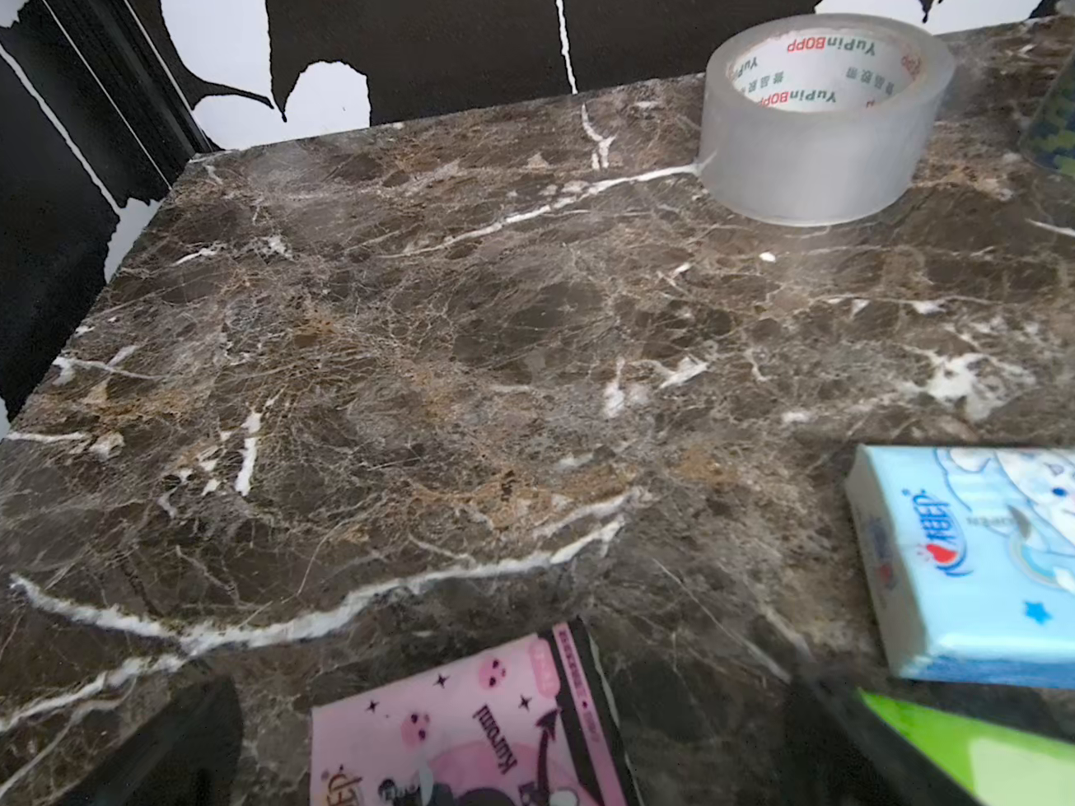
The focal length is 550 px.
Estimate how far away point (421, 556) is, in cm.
18.5
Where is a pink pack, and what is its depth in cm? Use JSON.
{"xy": [474, 787], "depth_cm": 11.9}
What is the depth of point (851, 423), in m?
0.188
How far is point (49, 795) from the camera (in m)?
0.159
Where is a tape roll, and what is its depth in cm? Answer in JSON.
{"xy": [824, 87], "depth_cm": 28.5}
